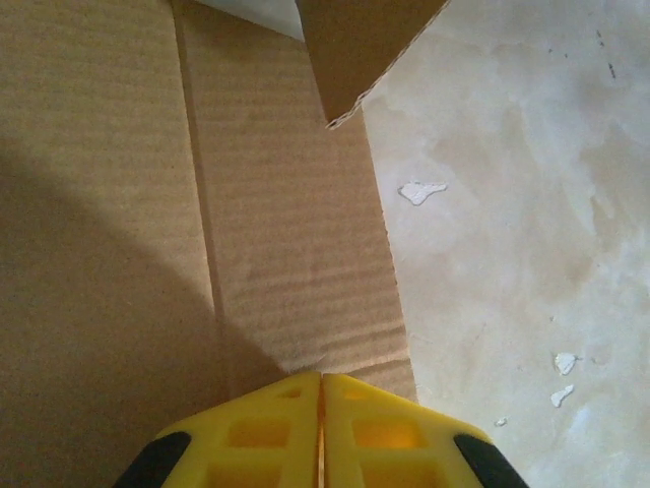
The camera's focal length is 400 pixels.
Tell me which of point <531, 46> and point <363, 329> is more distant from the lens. Point <531, 46>
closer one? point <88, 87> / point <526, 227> Point <88, 87>
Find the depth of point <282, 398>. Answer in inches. 3.1 inches
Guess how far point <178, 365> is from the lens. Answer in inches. 3.4 inches
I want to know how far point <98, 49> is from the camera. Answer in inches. 3.7 inches
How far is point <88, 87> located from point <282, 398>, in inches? 3.2 inches
